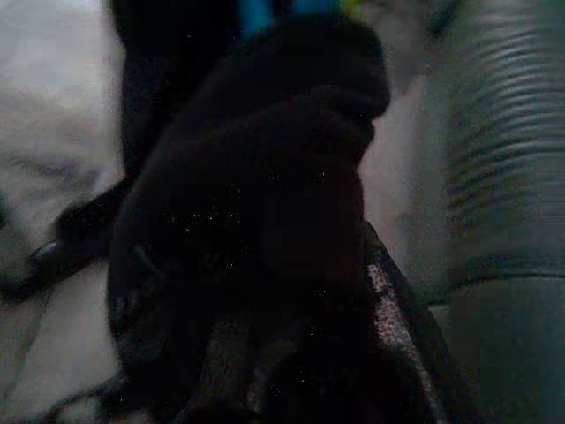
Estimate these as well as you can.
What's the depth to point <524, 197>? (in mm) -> 363 millimetres
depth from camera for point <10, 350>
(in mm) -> 569 millimetres
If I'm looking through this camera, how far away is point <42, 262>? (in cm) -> 58.1 centimetres
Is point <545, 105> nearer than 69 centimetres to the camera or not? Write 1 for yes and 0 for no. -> 1
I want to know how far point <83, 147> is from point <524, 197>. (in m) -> 0.743 metres
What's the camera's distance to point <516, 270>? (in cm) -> 34.8 centimetres
